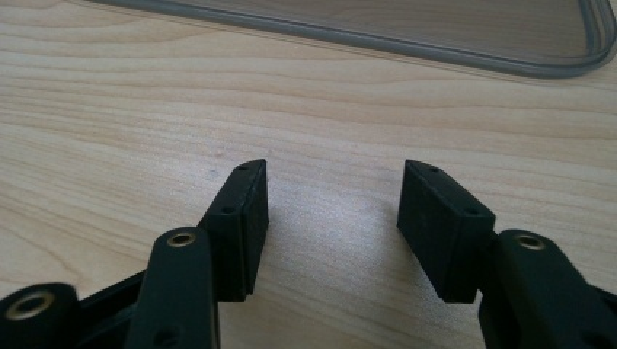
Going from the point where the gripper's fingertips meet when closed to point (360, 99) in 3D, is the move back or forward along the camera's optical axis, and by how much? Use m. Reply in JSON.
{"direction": "forward", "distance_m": 0.032}

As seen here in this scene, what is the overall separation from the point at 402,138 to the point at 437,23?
7.8cm

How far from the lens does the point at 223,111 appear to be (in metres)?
0.139

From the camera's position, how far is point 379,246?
0.366 feet

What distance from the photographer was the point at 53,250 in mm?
108

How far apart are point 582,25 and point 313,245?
0.624 feet

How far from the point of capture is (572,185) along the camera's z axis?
0.125 m

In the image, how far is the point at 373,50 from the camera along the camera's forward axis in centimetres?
15.9

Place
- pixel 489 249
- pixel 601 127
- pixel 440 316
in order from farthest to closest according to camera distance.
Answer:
1. pixel 601 127
2. pixel 440 316
3. pixel 489 249

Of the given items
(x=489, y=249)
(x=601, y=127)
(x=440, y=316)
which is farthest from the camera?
(x=601, y=127)

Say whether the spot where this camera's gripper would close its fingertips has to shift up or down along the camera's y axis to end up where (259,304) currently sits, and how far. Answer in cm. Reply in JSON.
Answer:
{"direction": "down", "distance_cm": 3.5}

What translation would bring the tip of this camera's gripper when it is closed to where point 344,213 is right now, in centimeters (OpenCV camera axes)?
(0.5, 0.8, 0.5)

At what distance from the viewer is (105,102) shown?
0.141 meters

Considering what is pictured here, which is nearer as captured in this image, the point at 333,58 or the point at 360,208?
the point at 360,208

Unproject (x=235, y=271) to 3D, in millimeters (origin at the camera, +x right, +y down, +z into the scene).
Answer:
(-16, 22, 71)

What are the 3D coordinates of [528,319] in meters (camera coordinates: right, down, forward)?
(0.035, 0.023, 0.050)

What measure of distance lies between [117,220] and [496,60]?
182 mm

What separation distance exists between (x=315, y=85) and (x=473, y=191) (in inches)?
3.22

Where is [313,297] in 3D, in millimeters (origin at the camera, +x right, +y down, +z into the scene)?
(2, 40, 103)

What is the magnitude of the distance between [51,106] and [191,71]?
0.062 metres

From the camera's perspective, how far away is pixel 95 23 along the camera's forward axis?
166 mm

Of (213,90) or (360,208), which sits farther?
(213,90)

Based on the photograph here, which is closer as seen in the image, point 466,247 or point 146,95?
point 466,247

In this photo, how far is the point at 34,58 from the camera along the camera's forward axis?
0.153 meters

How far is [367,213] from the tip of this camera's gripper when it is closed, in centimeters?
1.6

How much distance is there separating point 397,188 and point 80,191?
121mm

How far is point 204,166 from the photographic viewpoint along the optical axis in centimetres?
12.6
